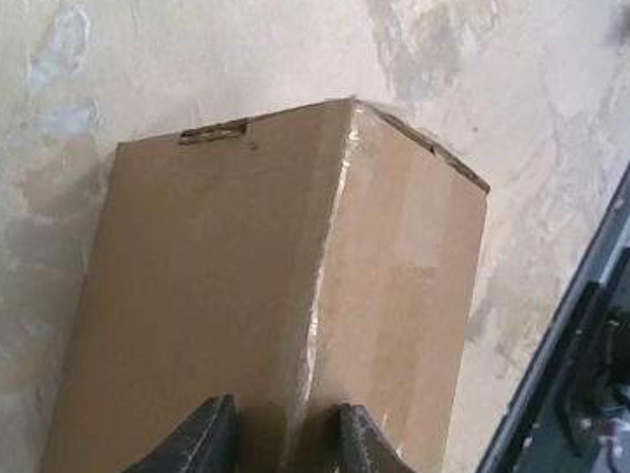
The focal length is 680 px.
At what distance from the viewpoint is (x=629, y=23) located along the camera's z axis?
61.9 centimetres

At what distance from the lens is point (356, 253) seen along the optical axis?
148mm

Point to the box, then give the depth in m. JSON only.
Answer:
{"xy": [276, 295], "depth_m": 0.147}

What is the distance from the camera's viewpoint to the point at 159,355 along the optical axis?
17.0 cm

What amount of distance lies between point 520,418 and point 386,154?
37.7 cm

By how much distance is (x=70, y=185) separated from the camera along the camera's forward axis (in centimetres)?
20.8

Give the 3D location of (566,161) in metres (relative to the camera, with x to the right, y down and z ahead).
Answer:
(0.189, -0.056, 0.516)

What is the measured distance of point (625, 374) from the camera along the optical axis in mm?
547

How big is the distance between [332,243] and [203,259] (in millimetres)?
40

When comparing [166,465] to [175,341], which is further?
[175,341]

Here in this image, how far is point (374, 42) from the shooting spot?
0.33 metres

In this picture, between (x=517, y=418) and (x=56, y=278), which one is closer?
(x=56, y=278)

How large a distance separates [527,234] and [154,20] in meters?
0.32

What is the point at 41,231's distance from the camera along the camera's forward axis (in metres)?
0.20

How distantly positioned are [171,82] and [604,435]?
501mm

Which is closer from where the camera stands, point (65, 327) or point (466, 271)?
point (466, 271)

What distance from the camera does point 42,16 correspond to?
20.2cm

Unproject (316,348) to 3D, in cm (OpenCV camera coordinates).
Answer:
(0.0, 2.3, 14.0)
